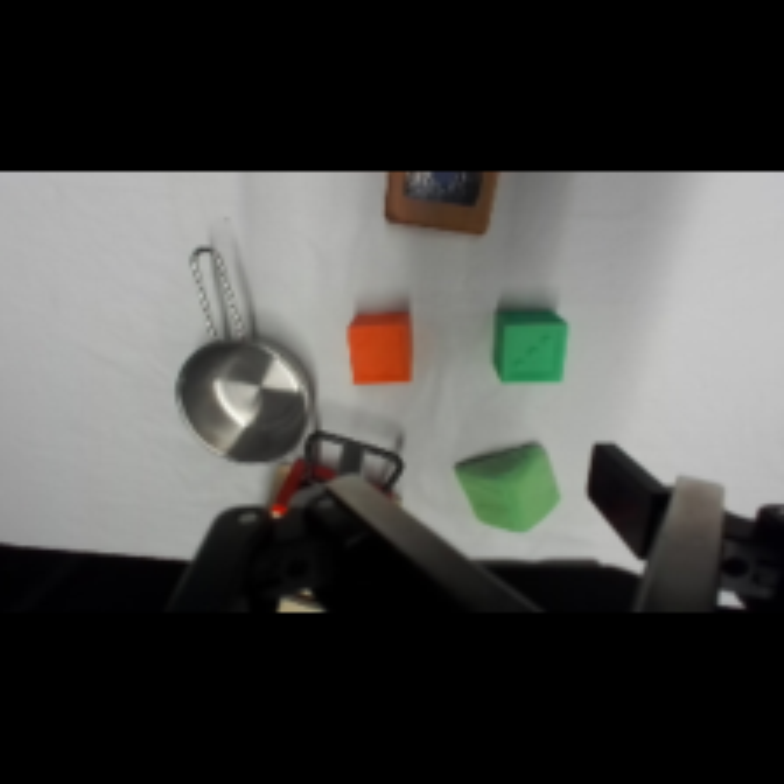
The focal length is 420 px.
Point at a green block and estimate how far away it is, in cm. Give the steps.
Location: (519, 488)
Endpoints: (471, 502), (555, 481)
Span in the image = √((555 - 471)² + (502 - 481)²) = 87 px
Actual span ≈ 9.6 cm
Depth = focal length · actual span / span in the image = 420 · 9.6 / 87 = 46.3 cm
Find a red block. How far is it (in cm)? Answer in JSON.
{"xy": [383, 348], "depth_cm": 39.1}
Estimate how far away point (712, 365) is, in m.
0.428
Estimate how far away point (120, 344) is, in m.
0.457
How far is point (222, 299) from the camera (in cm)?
43.2
